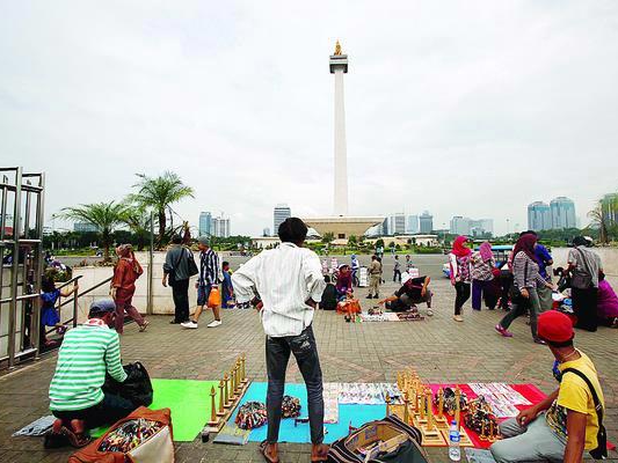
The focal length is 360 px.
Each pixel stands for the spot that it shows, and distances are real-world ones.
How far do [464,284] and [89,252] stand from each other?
51923 millimetres

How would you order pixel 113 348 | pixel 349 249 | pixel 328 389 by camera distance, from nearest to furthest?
pixel 113 348, pixel 328 389, pixel 349 249

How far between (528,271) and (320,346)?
4.07 metres

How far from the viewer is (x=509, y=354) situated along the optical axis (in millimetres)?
5836

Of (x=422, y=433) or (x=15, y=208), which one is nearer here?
(x=422, y=433)

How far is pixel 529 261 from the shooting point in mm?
6510

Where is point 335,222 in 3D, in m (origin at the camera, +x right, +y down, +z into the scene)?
(4.04, -1.27, 53.91)

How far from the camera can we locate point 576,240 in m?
7.39

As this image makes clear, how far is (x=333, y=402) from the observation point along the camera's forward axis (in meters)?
4.09

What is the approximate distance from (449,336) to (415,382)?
3779 millimetres

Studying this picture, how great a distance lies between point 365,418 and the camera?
3.72 meters

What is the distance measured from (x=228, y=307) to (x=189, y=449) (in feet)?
26.4

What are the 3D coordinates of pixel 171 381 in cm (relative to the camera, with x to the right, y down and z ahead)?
(-184, 201, 490)

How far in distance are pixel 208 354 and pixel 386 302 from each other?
5.76 metres

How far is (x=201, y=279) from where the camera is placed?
8848 millimetres

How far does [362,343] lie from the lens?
21.9 ft

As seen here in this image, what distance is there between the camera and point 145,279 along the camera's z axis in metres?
9.84

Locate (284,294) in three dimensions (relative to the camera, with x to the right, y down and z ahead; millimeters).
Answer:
(-201, 531, 3028)

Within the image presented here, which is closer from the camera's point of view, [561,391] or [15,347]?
[561,391]

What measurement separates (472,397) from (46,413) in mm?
4789

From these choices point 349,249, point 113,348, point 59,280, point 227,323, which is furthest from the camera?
point 349,249

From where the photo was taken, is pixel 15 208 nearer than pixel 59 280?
Yes

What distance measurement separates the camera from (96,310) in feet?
11.9
